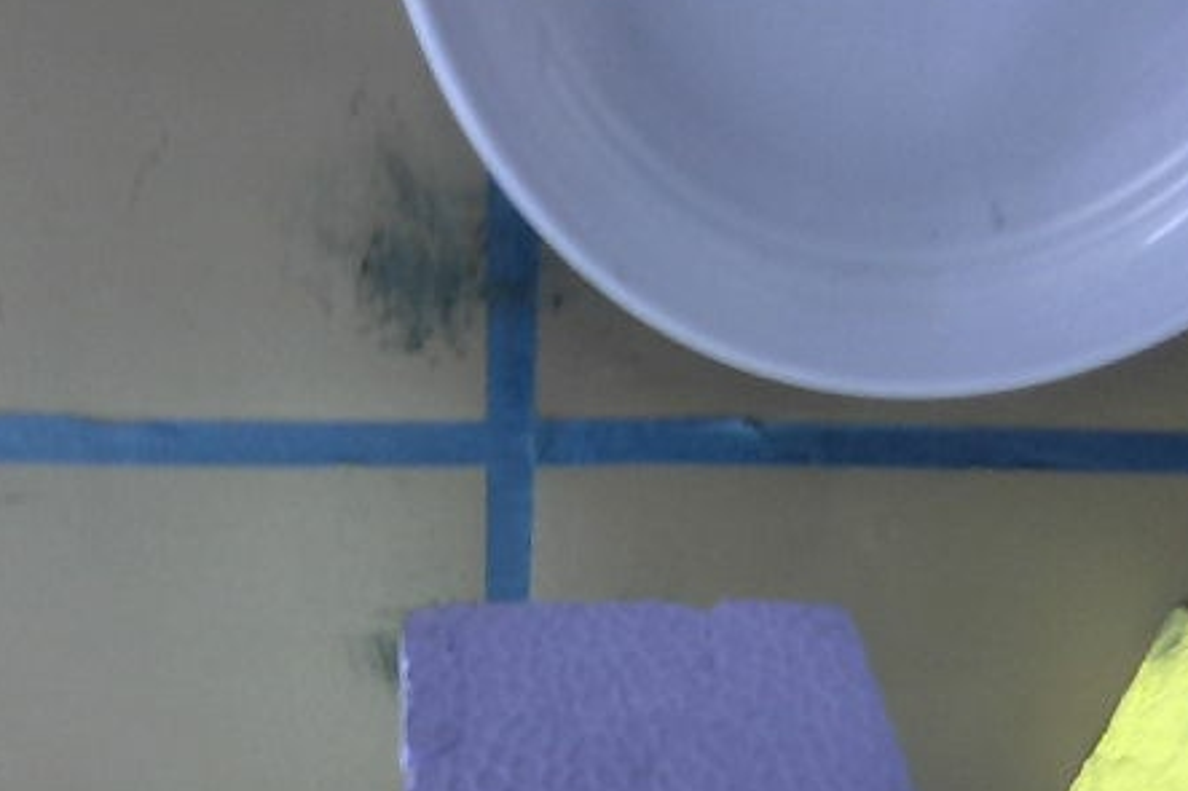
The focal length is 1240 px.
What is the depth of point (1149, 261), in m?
0.23
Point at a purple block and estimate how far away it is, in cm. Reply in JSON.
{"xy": [628, 765], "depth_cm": 14.1}
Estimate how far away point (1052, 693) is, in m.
0.30
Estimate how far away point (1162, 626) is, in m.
0.29
